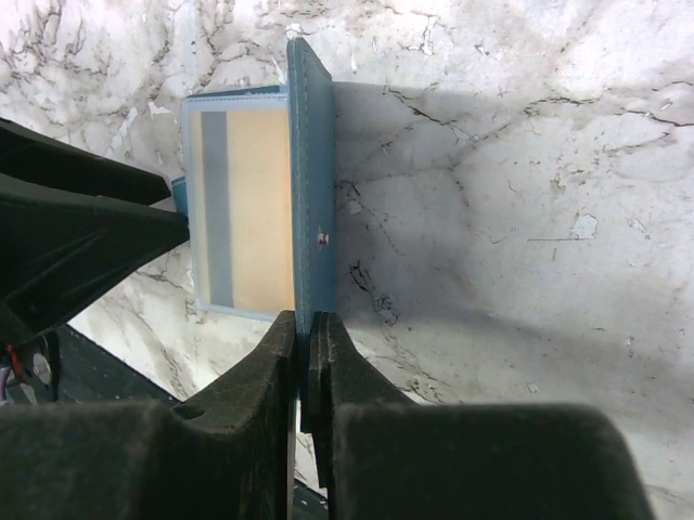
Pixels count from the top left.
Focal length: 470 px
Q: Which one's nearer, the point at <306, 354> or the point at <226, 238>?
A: the point at <306, 354>
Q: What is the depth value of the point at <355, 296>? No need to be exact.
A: 20 cm
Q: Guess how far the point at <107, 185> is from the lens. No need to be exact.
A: 23 cm
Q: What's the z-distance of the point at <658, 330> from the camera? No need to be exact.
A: 14 cm
